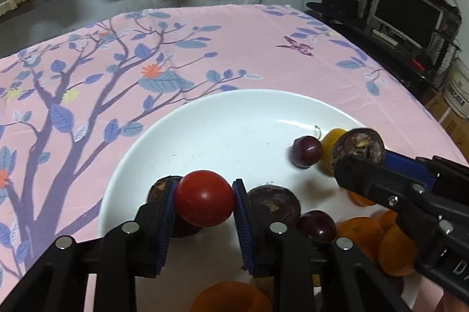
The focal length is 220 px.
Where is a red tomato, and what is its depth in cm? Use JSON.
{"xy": [203, 196], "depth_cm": 10.2}
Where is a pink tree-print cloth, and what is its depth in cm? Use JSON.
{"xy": [22, 155], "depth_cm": 18.1}
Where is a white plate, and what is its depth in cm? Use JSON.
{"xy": [241, 134], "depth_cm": 20.2}
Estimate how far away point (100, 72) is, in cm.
27.5
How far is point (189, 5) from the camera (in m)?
0.849
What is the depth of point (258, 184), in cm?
17.3
